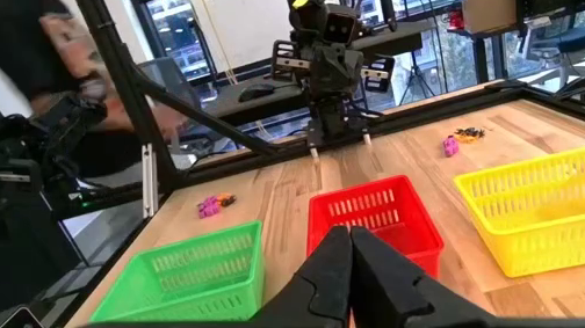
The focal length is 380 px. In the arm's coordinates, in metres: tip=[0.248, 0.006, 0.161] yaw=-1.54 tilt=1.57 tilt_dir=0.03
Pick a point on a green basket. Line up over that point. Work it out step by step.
Green basket: at (192, 281)
Spot straight below the gripper: below the picture
Gap right in the picture: about -0.204 m
Gap up in the picture: about 0.268 m
Picture right, in the arm's axes = (cos(yaw), sin(yaw)) = (cos(-1.54), sin(-1.54)) = (0.031, -1.000)
Picture up, in the arm's axes = (-sin(yaw), cos(yaw)) = (1.000, 0.031)
Move = gap right * picture right + gap up * picture up = -0.204 * (0.031, -1.000) + 0.268 * (1.000, 0.031) = (0.262, 0.212) m
Goal = tip + move = (0.248, 0.006) + (0.262, 0.212) = (0.510, 0.218) m
Distance to move = sqrt(0.262^2 + 0.212^2) = 0.337 m
Lined up before moving (within 0.02 m)? 0.337 >= 0.02, so no
